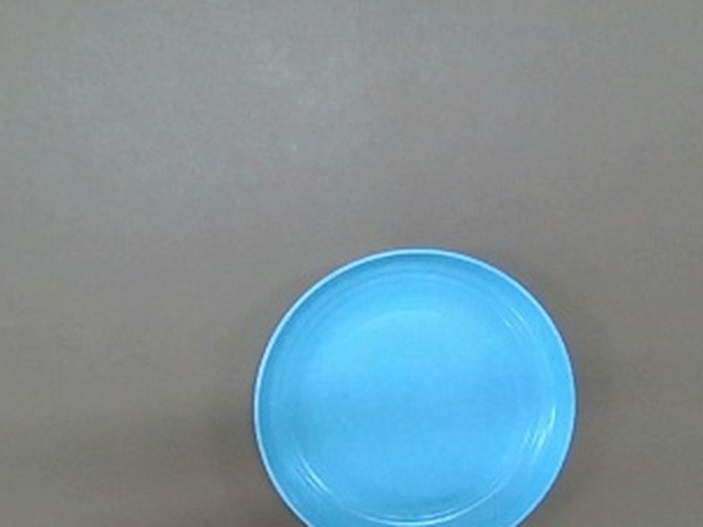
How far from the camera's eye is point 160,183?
55.4 centimetres

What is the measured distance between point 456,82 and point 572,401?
0.678 ft

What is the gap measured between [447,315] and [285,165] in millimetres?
136

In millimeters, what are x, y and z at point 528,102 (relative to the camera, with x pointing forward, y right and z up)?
(565, 108, 97)

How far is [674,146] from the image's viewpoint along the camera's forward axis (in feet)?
1.874

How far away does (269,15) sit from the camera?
554mm

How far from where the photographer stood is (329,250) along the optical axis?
0.562 meters

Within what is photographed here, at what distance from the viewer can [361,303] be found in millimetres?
556

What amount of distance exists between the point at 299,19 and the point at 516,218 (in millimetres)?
179

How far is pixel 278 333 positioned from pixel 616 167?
233 millimetres

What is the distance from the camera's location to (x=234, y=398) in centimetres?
56.3

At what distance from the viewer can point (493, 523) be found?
55.5cm

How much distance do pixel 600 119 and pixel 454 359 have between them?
173 millimetres

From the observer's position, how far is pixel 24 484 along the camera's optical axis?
55.7cm

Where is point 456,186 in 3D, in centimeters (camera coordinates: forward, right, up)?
(56.5, 6.5, 4.7)

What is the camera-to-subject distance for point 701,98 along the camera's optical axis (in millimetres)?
571

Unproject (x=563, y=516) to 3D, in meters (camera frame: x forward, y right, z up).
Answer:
(0.579, 0.139, -0.166)

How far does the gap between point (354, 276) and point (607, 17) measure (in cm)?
21.9
